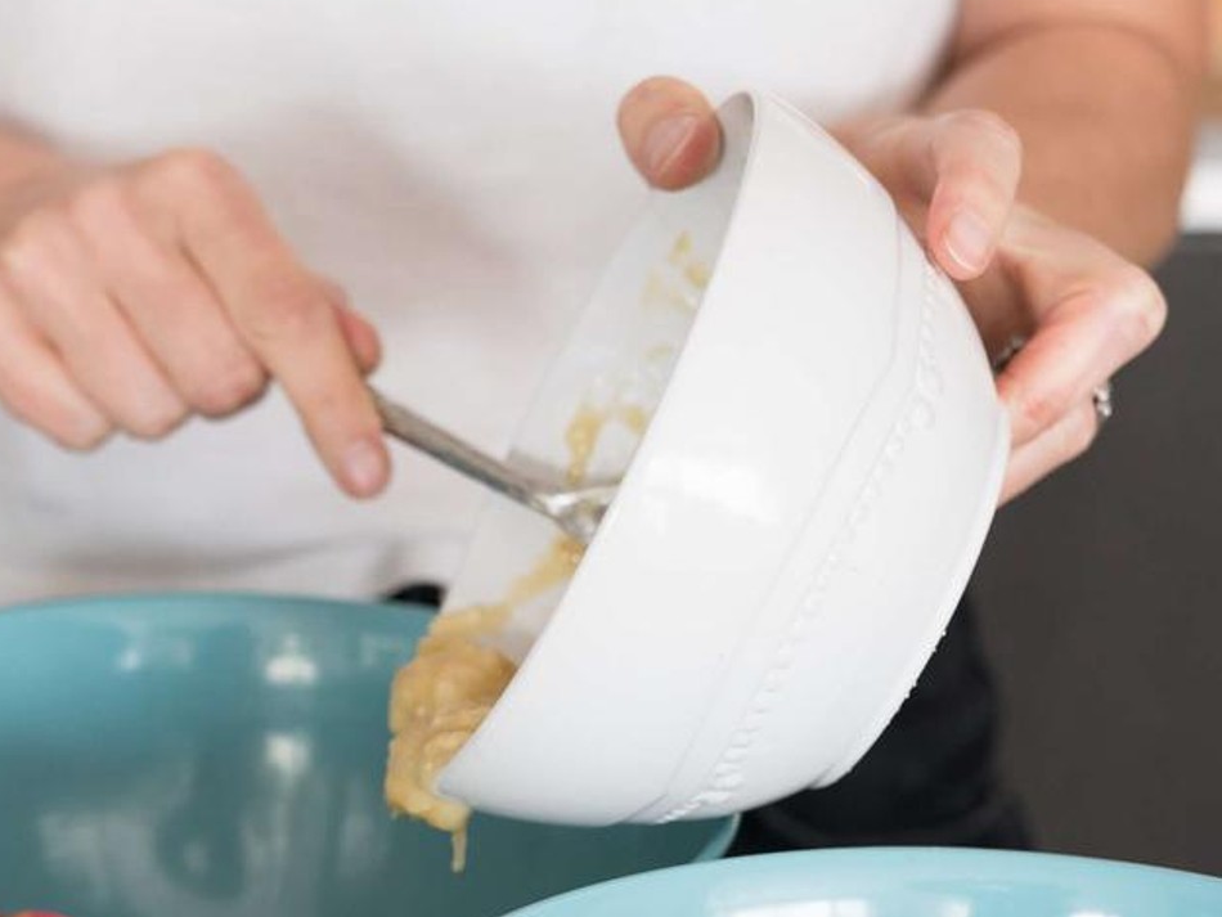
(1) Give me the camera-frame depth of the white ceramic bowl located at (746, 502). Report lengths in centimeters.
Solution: 65.6 centimeters.
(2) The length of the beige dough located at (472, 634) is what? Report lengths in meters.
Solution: 0.129 meters.
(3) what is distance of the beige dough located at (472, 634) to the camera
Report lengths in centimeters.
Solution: 80.5 centimeters.
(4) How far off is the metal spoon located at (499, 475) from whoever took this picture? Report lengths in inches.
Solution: 31.2 inches.
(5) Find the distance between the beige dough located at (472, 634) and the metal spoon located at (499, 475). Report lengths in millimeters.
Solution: 36 millimeters.
